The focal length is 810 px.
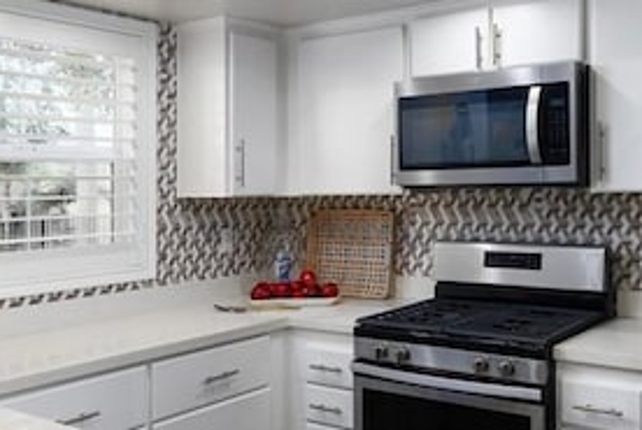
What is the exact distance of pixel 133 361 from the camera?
2.54 meters

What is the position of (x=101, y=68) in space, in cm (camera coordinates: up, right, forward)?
(56, -85, 321)

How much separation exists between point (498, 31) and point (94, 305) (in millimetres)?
1794

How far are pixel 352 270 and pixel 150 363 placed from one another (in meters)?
1.23

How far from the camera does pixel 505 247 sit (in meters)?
3.08

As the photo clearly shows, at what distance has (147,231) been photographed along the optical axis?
3349mm

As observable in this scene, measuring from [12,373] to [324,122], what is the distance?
1658 mm

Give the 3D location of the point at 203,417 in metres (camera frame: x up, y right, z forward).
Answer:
(-0.69, -0.40, 2.74)

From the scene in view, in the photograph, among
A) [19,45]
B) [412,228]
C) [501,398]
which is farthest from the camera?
[412,228]

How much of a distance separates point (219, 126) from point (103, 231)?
62 cm

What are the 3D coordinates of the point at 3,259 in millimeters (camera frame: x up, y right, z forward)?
(-160, -1116, 2892)

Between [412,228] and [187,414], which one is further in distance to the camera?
[412,228]

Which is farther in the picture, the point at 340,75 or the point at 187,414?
the point at 340,75

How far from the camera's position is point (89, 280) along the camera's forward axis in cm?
313

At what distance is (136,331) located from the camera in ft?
9.35

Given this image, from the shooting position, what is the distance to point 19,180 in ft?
9.69

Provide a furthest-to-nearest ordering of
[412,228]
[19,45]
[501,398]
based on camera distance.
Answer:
1. [412,228]
2. [19,45]
3. [501,398]

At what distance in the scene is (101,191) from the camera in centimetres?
321

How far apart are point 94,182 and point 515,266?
1654 mm

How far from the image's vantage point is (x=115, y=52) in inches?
128

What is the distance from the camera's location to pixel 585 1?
2.70 metres

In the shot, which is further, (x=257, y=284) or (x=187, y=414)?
(x=257, y=284)

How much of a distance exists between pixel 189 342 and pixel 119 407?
13.0 inches
